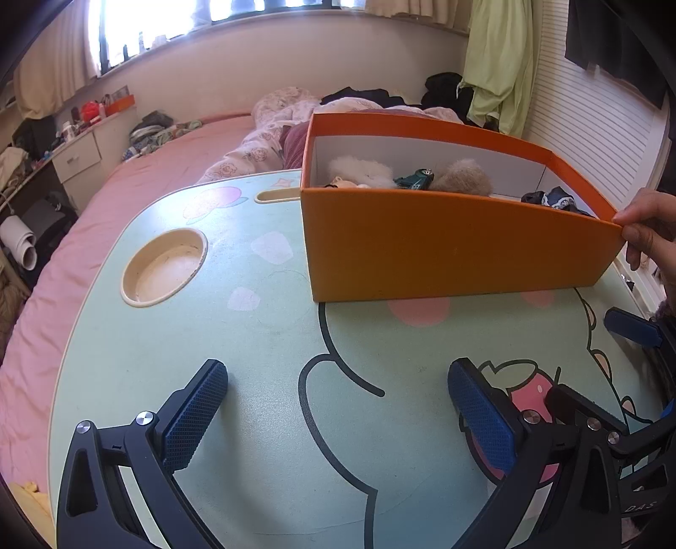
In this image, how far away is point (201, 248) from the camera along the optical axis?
0.558ft

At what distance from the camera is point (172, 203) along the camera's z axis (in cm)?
21.6

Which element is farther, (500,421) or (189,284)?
(189,284)

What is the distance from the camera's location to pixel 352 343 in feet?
0.407

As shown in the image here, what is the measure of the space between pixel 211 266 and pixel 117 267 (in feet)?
0.336

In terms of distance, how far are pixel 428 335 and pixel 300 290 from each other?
73 millimetres

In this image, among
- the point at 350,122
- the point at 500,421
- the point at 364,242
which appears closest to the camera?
the point at 500,421

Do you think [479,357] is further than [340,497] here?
Yes

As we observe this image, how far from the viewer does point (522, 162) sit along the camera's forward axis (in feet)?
0.584

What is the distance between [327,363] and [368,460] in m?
0.049

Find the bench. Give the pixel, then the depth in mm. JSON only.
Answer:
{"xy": [262, 380], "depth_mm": 112}

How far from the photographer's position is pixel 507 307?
0.134m

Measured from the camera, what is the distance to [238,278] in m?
0.151

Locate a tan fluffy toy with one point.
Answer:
(463, 176)

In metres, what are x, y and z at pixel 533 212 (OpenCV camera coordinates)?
(0.092, -0.033, 0.094)

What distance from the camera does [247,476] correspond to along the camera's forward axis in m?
0.083

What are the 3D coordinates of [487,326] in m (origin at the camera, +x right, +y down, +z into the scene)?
(0.084, 0.024, 0.127)

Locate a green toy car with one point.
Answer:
[416, 178]

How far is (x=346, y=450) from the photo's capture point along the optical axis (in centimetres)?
9.2

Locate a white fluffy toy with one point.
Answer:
(359, 169)

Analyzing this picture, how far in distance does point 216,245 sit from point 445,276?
149mm
